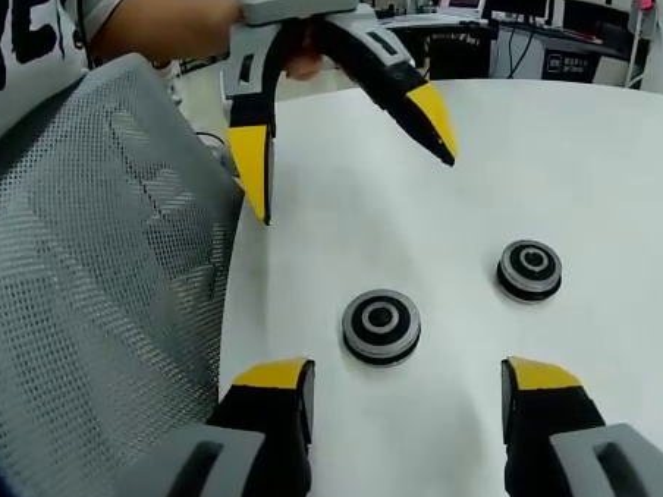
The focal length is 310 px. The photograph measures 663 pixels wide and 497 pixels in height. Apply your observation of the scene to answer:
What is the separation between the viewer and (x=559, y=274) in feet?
0.51

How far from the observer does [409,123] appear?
0.15m

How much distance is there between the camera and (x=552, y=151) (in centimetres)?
28.0

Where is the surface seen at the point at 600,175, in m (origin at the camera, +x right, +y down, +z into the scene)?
(0.287, -0.075, 0.236)

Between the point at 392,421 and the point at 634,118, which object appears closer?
the point at 392,421

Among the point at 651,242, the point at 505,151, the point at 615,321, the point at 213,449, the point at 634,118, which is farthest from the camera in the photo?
the point at 634,118

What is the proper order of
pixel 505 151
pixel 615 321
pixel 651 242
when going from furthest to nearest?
pixel 505 151 > pixel 651 242 > pixel 615 321

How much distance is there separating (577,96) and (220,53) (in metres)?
0.63

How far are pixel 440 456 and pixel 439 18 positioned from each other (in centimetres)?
80.9

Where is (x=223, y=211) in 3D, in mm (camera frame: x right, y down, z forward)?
(-103, -32, 282)

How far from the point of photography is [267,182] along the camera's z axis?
142mm

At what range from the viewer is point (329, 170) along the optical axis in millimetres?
313

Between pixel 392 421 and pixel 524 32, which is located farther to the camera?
pixel 524 32

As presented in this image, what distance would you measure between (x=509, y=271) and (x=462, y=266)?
3.7cm

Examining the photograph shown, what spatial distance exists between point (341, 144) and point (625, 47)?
258.9 centimetres

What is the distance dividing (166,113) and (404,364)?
266 millimetres

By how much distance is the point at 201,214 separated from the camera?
250 millimetres

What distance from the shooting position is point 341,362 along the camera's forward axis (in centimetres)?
16.7

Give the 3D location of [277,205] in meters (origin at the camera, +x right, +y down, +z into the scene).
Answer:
(-0.050, -0.038, 0.285)

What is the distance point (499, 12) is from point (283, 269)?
9.034 ft

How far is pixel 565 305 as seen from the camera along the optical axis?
15.5 cm

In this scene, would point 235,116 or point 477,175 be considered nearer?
point 235,116

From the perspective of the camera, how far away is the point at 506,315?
163 millimetres
